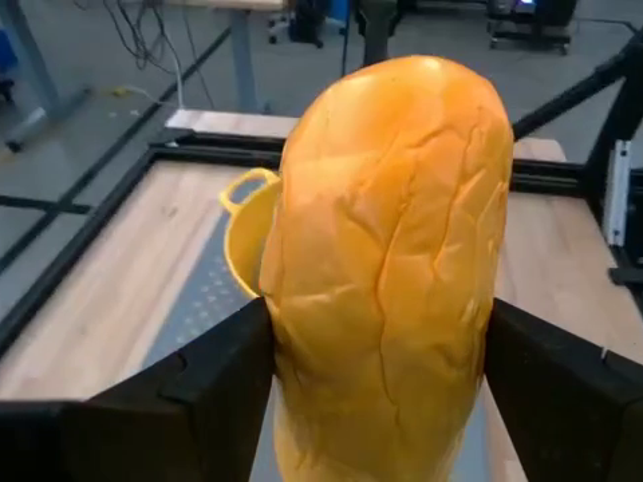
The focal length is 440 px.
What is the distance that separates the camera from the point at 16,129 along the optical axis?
2.458 meters

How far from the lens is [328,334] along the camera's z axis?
0.086m

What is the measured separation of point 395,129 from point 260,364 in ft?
0.180

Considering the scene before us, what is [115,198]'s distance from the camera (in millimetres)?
663

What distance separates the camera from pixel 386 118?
0.274 ft

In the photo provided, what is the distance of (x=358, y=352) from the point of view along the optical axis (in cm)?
8.6

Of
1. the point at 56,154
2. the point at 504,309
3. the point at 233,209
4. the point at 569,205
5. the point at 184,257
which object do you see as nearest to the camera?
the point at 504,309

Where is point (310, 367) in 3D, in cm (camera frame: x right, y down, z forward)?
(-0.2, 2.6, 9.0)

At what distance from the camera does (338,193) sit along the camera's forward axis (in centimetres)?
8.4

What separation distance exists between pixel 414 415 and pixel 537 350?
0.029m

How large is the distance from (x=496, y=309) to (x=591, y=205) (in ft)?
2.295

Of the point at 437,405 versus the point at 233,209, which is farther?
the point at 233,209

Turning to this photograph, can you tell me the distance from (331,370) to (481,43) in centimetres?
411.1

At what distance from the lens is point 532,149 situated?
781 millimetres

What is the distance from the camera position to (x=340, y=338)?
8.6 centimetres

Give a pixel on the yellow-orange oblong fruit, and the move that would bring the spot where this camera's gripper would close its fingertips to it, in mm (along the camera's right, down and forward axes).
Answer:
(386,255), offset (-2, -17, -26)

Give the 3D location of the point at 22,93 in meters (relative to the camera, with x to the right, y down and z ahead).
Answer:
(-1.942, -0.961, 2.884)

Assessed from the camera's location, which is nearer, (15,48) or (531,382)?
(531,382)
